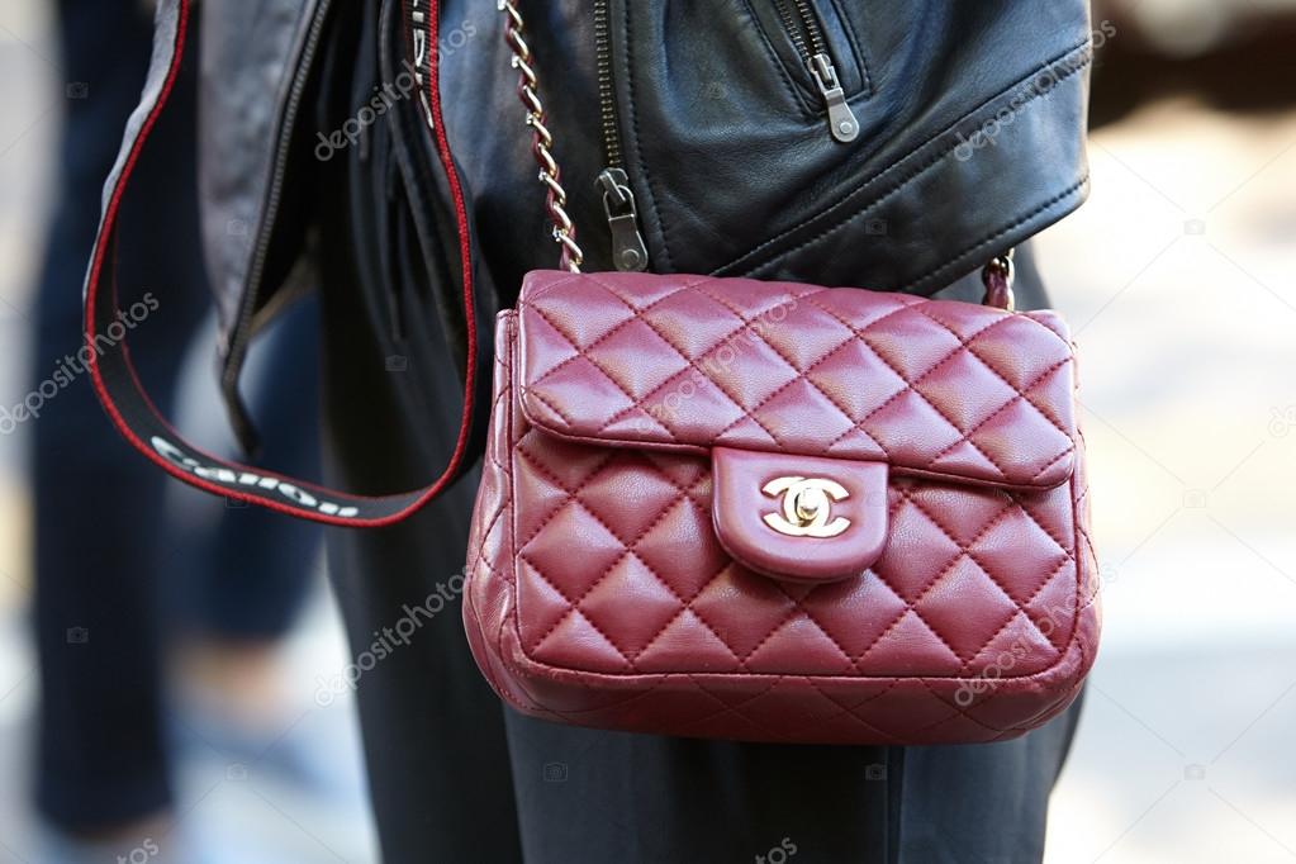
Ranking point (217, 46) and the quilted leather flap at (800, 371) by depth, the farther comes out as point (217, 46).
The camera sees the silver zipper pull at (622, 221) at a depth of sixty centimetres.
The estimated depth of point (582, 179) from the camera is sixty-two centimetres.
The distance between the lens and the gold cc logo clasp is fifty-five centimetres.
